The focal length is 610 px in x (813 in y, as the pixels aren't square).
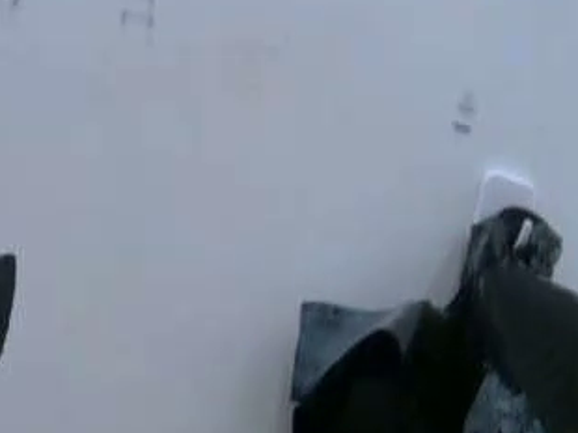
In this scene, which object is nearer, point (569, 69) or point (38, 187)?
point (38, 187)

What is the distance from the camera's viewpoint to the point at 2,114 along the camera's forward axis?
0.444 meters

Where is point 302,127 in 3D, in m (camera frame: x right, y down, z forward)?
(0.009, -0.054, 0.507)

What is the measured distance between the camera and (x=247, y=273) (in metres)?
0.504

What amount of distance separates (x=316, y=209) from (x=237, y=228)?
0.067 meters

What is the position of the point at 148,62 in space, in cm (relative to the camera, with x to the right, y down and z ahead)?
(-11.1, -9.0, 47.1)

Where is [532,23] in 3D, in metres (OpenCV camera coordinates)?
(0.200, -0.120, 0.550)

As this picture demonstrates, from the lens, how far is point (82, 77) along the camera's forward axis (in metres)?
0.458

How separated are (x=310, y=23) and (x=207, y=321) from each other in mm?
199

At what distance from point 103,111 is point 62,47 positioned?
0.047 meters

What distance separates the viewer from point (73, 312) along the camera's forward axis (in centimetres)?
46.8

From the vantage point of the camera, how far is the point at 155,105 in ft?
1.557

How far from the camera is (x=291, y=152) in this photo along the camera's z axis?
50.6 centimetres

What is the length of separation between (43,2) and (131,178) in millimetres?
119

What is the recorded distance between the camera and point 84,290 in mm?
470

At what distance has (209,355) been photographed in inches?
19.70

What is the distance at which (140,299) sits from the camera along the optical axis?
48.2 cm

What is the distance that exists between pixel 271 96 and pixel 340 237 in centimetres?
10.7

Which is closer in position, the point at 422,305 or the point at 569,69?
the point at 422,305

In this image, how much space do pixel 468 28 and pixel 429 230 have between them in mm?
128

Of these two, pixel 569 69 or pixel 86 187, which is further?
pixel 569 69
